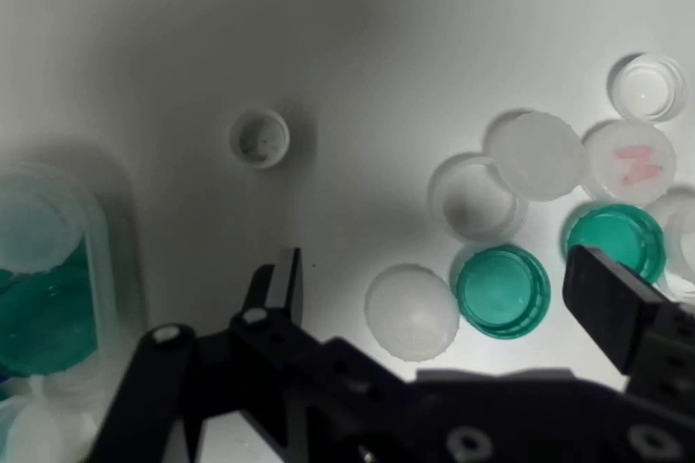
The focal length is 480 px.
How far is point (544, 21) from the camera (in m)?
0.228
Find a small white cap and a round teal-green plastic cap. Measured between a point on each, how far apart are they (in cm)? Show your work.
Small white cap: at (631, 171), depth ≈ 21.4 cm
Round teal-green plastic cap: at (502, 278), depth ≈ 21.8 cm
Gap across the image ≈ 7.4 cm
Depth gap = 21.8 − 21.4 = 0.4 cm
Distance = √(gap across the image² + depth gap²) = √(7.4² + 0.4²) = 7.4 cm
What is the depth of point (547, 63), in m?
0.227
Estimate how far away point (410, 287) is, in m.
0.218
